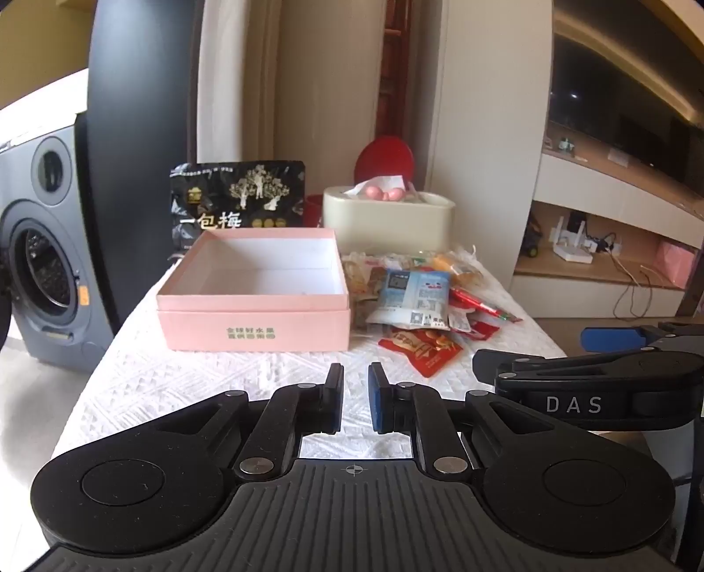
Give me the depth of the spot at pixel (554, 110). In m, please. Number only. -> 1.029
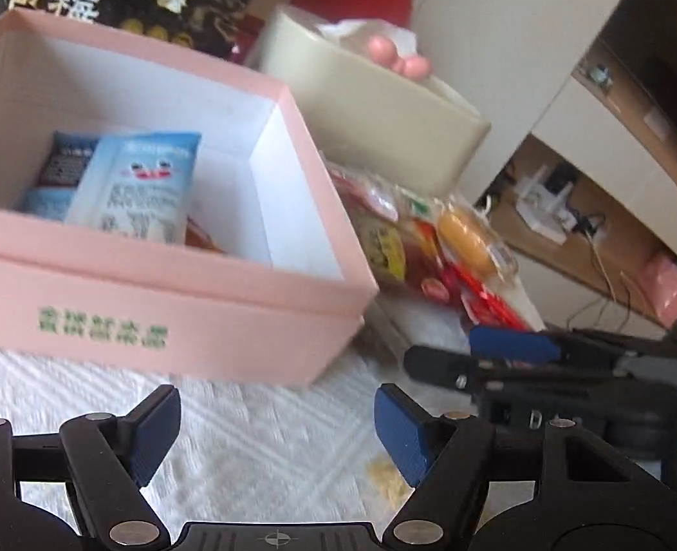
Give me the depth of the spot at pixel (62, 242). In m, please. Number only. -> 0.127
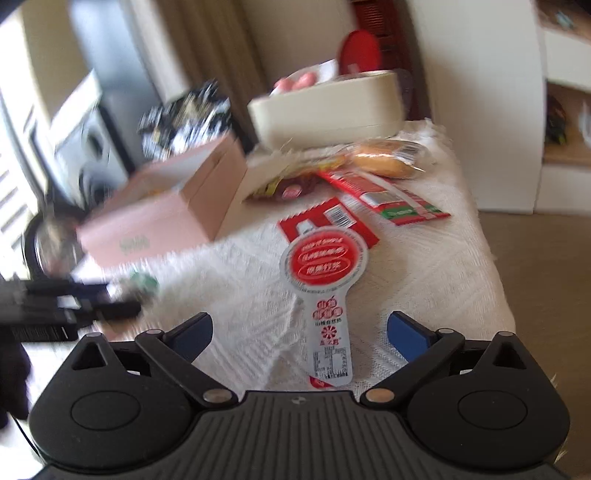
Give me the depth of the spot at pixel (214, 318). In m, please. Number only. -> 0.193
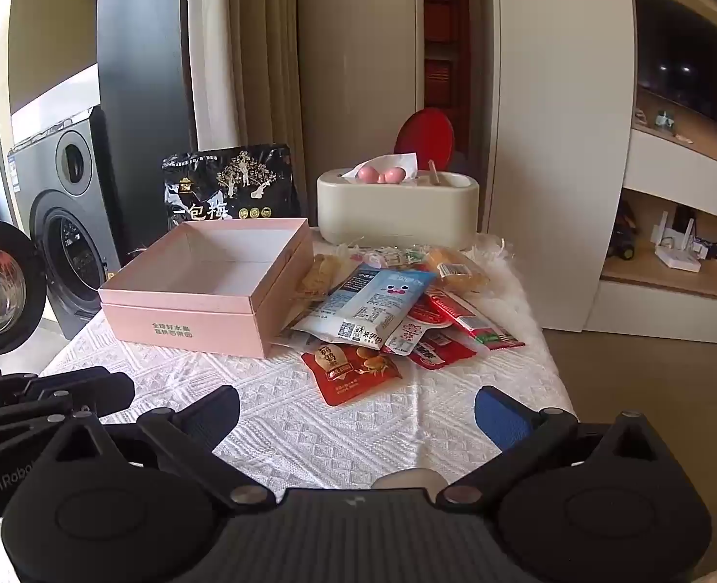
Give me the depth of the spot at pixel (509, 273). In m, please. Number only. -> 0.455
